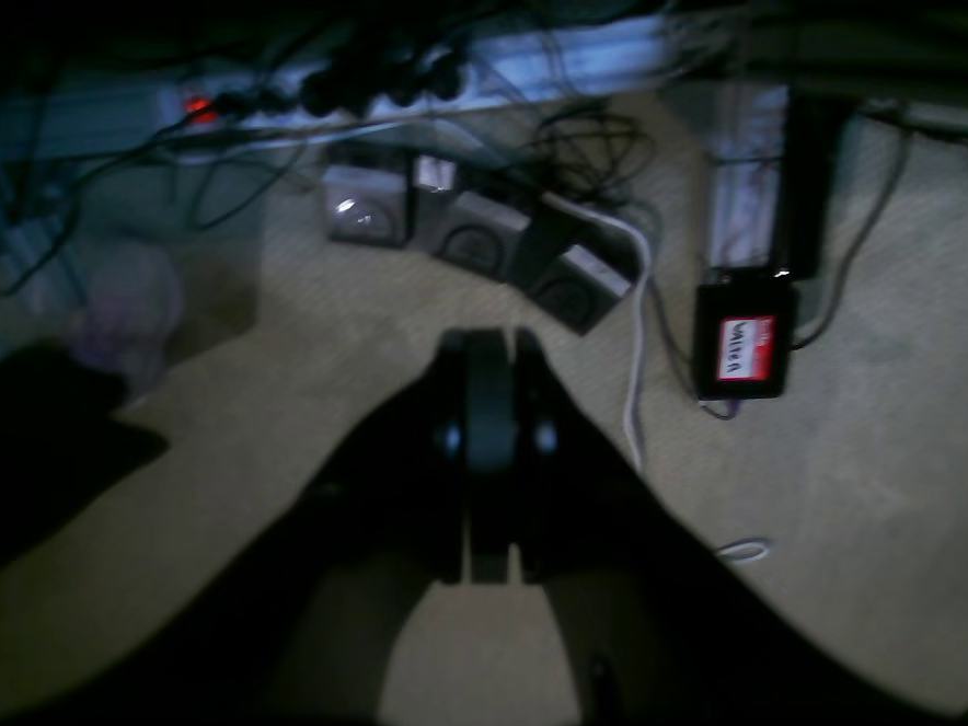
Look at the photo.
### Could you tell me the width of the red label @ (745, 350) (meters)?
0.064 m

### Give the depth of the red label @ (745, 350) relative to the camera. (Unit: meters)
0.708 m

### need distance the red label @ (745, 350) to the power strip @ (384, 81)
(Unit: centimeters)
49.8 cm

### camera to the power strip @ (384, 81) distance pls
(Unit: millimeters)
586 mm

